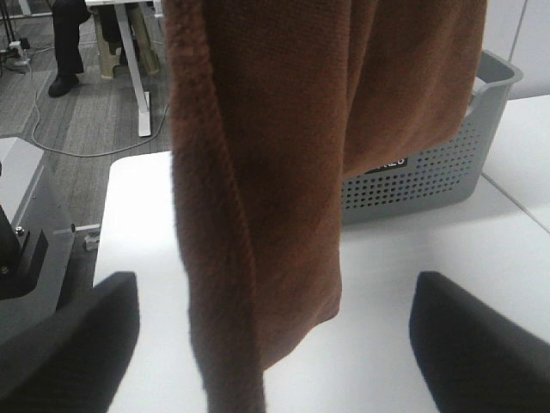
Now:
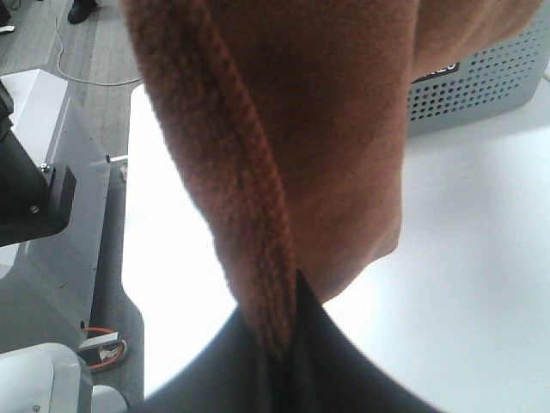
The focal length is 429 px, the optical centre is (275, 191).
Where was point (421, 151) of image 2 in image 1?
[377, 233]
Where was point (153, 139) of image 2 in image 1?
[128, 210]
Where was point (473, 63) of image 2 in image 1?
[419, 160]
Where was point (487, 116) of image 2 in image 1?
[434, 206]
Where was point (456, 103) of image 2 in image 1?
[407, 193]
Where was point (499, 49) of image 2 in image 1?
[440, 150]
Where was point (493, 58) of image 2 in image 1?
[436, 157]
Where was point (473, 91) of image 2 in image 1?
[420, 184]
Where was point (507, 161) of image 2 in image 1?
[451, 246]
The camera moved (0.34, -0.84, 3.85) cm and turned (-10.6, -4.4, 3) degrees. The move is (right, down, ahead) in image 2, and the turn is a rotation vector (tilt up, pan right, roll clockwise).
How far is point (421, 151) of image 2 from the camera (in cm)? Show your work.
In image 1: (377, 233)
Lens distortion: small
Corrected for the turn = (377, 233) rotated by (10.6, 4.4, -3) degrees = (413, 147)
Parallax in x = 413 - 421 = -8 px, too small to triangulate
Estimated depth ≈ 49.8 cm
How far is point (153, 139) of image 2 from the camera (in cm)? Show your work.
In image 1: (128, 210)
Lens distortion: small
Corrected for the turn = (128, 210) rotated by (10.6, 4.4, -3) degrees = (162, 137)
Parallax in x = 162 - 153 = 9 px, too small to triangulate
Estimated depth ≈ 57.8 cm
